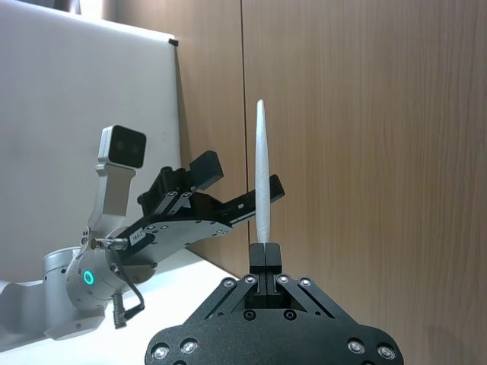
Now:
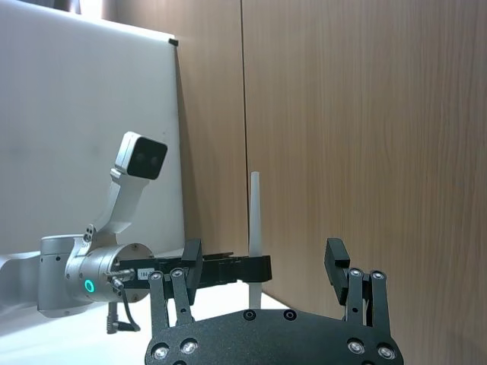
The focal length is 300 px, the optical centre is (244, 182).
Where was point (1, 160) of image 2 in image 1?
[1, 161]
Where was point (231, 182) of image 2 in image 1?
[231, 182]
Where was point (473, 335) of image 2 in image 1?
[473, 335]
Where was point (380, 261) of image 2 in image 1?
[380, 261]
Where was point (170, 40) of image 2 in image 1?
[169, 40]
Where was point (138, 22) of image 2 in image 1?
[137, 22]
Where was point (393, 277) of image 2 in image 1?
[393, 276]
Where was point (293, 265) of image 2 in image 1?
[293, 265]
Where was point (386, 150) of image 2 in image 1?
[386, 150]
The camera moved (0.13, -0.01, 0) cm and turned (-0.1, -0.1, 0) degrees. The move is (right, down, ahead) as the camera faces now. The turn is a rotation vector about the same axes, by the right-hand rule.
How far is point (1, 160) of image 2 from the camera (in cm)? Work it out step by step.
Match in image 1: (1, 161)
Lens distortion: small
Corrected for the turn = (1, 161) rotated by (0.1, 0.1, 0) degrees = (2, 161)
Shift in x = 2 - 1 = 1 px, too small to triangulate
Depth by eye ≈ 67.9 cm
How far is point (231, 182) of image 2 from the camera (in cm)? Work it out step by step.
Match in image 1: (231, 182)
Lens distortion: small
Corrected for the turn = (231, 182) rotated by (0.1, 0.1, 0) degrees = (232, 181)
Shift in x = 232 - 231 = 1 px, too small to triangulate
Depth by eye ≈ 74.9 cm
